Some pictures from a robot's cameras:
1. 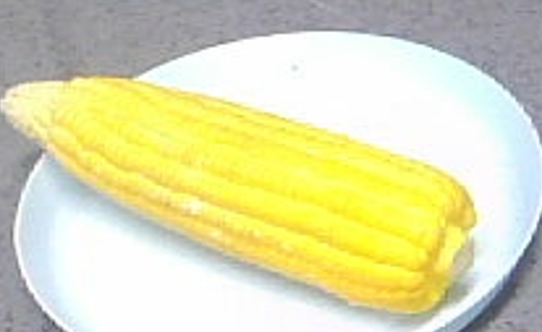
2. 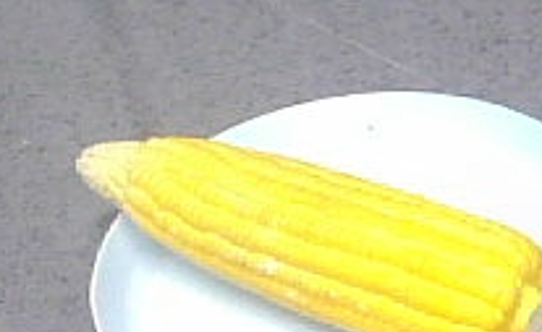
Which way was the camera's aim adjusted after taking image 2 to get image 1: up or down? Down.
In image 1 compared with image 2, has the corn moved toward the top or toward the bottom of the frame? Toward the top.
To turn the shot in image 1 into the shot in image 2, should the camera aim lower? No.
